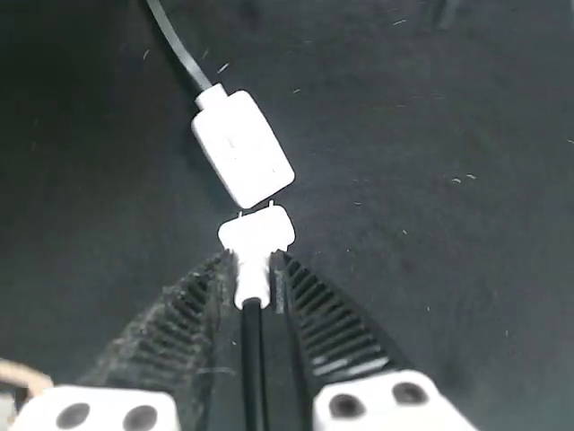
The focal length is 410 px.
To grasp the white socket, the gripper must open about 33 mm.
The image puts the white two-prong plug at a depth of 138 mm.
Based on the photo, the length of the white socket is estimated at 57 mm.
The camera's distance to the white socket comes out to 190 mm.
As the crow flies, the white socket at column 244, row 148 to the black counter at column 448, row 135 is 127 mm.
